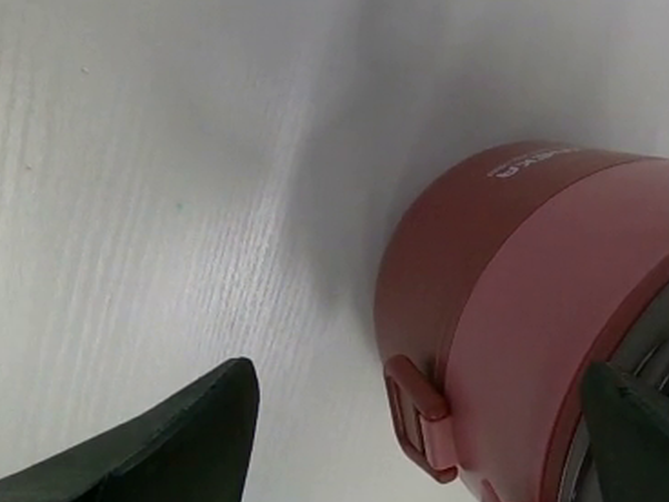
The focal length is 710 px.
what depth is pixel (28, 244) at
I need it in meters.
About 0.279 meters
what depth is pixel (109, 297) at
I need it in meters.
About 0.291 meters
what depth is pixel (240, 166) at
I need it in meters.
About 0.291 meters
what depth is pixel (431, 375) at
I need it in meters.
About 0.234 meters
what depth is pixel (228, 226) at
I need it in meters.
About 0.296 meters
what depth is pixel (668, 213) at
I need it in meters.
About 0.177 meters
